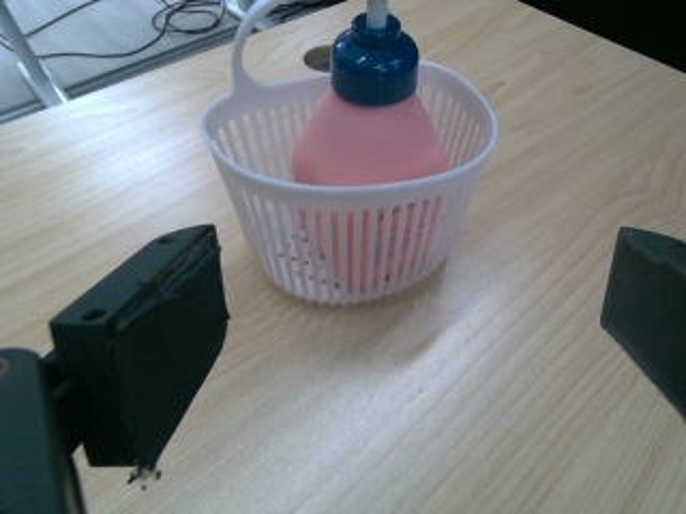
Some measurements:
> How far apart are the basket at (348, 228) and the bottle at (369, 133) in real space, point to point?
about 43 millimetres
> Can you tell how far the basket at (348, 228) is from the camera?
about 213 millimetres
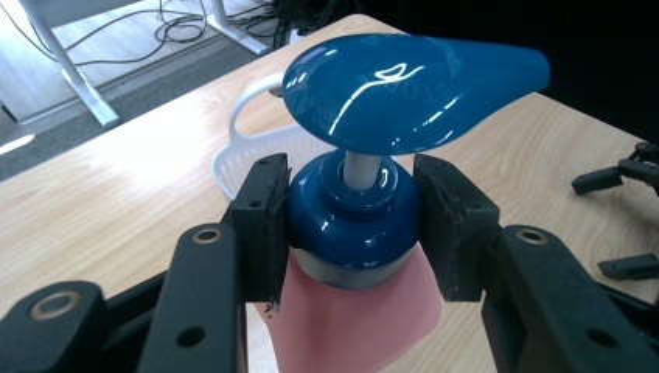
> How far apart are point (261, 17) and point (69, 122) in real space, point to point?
about 1095 millimetres
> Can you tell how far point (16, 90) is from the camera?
about 1458 millimetres
